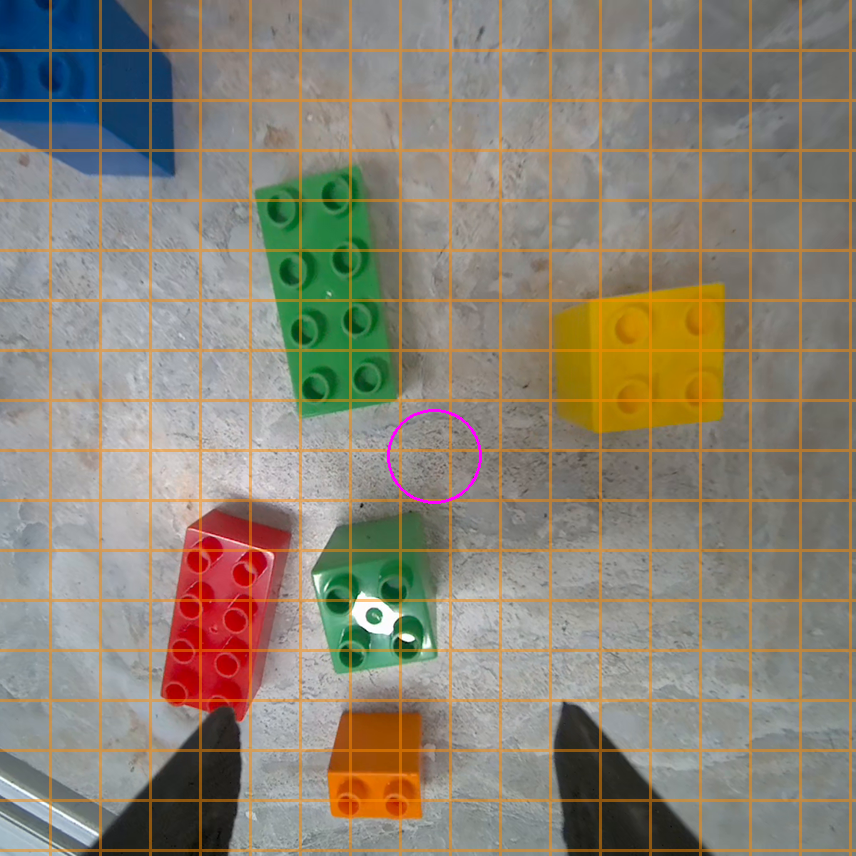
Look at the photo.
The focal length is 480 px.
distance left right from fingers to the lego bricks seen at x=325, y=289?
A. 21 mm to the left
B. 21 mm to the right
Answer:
A. 21 mm to the left
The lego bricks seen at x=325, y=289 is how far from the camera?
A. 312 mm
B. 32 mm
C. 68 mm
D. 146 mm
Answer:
D. 146 mm
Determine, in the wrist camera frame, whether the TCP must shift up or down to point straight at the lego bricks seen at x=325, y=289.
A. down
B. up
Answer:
B. up
